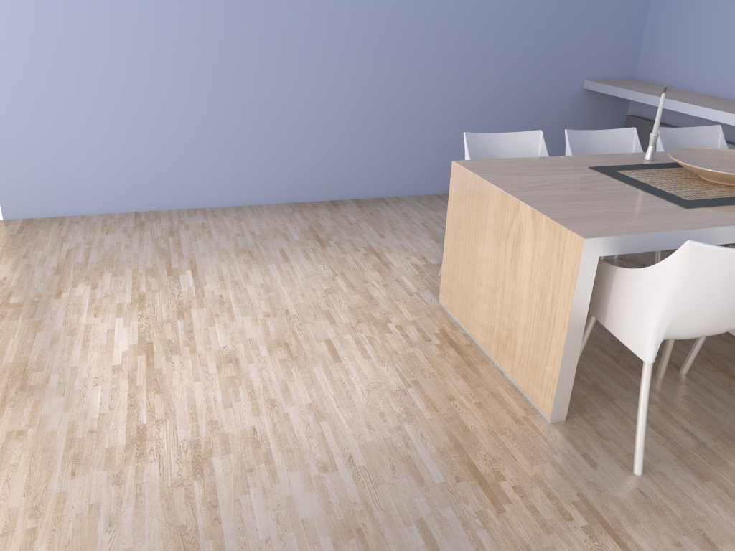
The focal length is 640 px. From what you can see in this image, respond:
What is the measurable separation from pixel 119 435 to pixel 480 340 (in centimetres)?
149

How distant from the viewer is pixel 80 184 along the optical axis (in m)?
4.05

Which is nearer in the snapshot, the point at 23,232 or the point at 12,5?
the point at 12,5

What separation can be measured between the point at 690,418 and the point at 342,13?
3.14 metres

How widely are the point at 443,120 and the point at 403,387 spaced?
269 centimetres

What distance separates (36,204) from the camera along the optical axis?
4018 mm

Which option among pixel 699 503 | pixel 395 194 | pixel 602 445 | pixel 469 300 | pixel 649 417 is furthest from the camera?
pixel 395 194

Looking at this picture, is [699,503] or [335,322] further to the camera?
[335,322]

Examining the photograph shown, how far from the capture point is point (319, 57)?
418cm

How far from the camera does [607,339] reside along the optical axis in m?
2.89

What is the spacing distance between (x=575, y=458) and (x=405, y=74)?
10.0 ft

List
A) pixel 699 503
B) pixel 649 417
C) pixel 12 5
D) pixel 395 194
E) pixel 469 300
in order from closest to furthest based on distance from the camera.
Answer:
pixel 699 503
pixel 649 417
pixel 469 300
pixel 12 5
pixel 395 194

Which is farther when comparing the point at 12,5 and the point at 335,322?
the point at 12,5

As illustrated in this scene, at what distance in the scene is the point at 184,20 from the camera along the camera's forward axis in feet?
12.6

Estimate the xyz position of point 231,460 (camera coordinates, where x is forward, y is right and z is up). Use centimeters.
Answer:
(206, -44, -60)

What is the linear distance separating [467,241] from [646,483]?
1.21 m

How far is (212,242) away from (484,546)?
255 centimetres

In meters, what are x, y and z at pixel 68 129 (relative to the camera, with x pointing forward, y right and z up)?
(3.90, -1.83, 0.89)

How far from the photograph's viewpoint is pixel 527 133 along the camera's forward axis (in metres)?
3.24

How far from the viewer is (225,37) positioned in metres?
3.96

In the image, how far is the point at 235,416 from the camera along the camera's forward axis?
2279 mm

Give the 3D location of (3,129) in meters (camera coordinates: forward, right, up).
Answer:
(3.79, -2.17, 0.87)

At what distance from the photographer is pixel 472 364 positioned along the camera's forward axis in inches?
105
